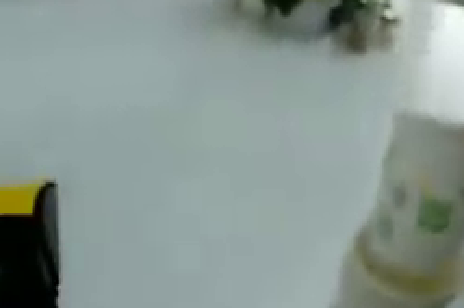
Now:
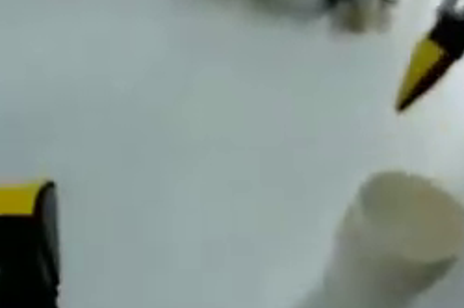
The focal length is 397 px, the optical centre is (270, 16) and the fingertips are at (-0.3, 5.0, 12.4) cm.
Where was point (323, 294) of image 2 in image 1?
out of view
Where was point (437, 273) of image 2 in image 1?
[439, 299]
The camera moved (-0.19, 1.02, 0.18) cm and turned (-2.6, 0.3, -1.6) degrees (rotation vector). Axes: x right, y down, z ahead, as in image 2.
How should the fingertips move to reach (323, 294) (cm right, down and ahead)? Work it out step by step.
Same point in image 1: out of view, so can't triangulate
Depth by eye ≈ 24.4 cm
Right of the camera ≈ 4.0 cm
Down from the camera ≈ 21.0 cm
From the fingertips = (right, down, depth) - fingertips = (4.0, 21.0, 24.4) - (-0.3, 5.0, 12.4) = (4.3, 16.0, 12.0) cm
Is that point where the fingertips would close? no
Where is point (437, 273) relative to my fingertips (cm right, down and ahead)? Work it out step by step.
Same point in image 1: (439, 299)
Lens distortion: too large to triangulate
Depth by eye ≈ 17.3 cm
Right of the camera ≈ 9.3 cm
Down from the camera ≈ 14.4 cm
From the fingertips = (right, down, depth) - fingertips = (9.3, 14.4, 17.3) - (-0.3, 5.0, 12.4) = (9.6, 9.4, 4.9) cm
Is that point where the fingertips would close? no
